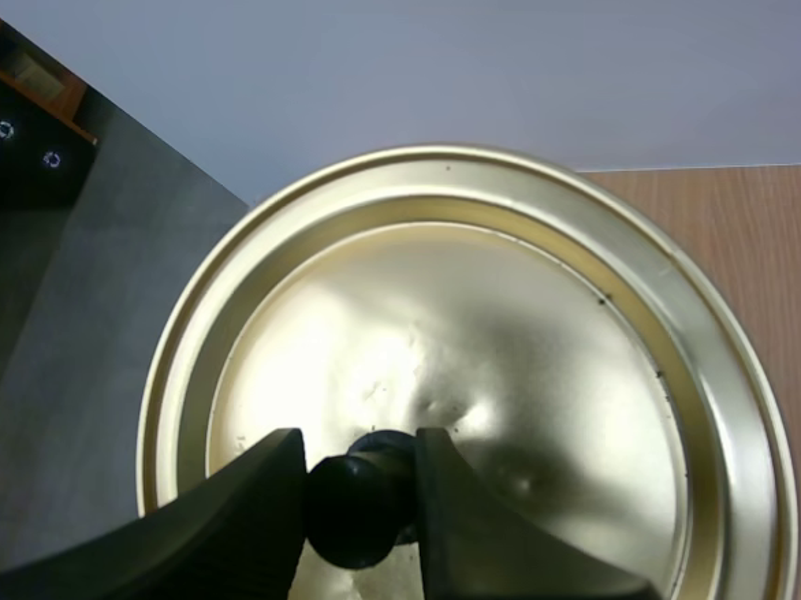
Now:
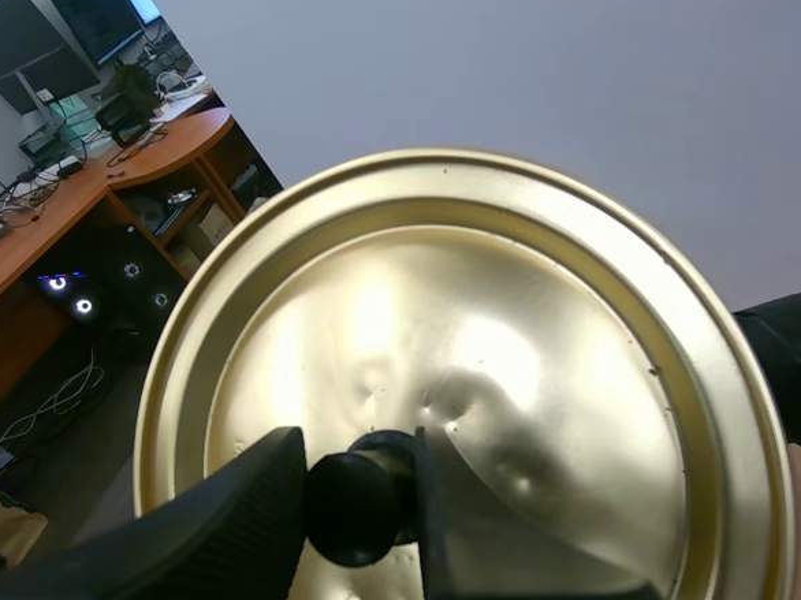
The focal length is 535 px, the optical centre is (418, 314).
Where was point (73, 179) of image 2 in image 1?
out of view
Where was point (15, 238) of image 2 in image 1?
out of view
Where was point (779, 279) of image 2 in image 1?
[789, 109]
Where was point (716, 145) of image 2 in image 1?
out of view
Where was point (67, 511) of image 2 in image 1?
out of view
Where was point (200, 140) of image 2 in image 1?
out of view
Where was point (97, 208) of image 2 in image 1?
out of view
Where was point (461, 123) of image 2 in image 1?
out of view
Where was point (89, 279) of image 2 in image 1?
out of view
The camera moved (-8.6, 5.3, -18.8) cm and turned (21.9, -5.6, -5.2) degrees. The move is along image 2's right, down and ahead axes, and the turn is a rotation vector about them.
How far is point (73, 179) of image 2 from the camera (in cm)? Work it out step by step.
Match in image 1: out of view, so can't triangulate
Depth ≈ 213.8 cm
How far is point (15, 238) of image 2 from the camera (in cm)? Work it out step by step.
Match in image 1: out of view, so can't triangulate
Depth ≈ 185.2 cm
